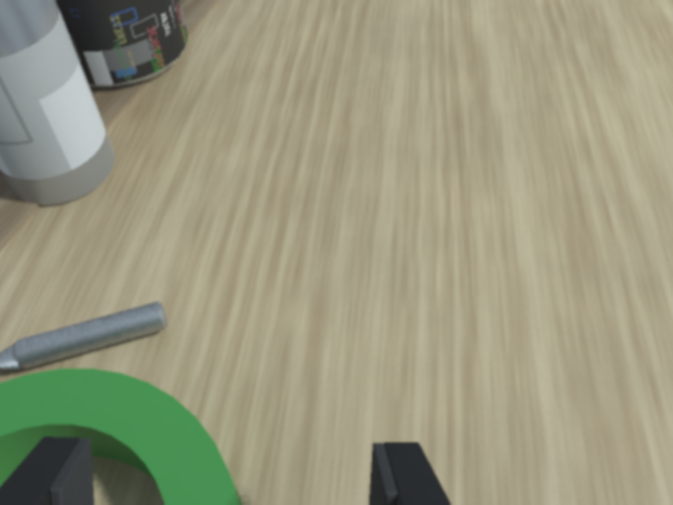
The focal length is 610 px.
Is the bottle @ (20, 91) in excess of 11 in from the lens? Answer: No.
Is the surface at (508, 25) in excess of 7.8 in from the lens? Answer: Yes.
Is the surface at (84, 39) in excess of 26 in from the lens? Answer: No.
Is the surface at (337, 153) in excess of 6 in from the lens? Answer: Yes.
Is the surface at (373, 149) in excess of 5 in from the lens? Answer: Yes.
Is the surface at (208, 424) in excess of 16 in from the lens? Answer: No.
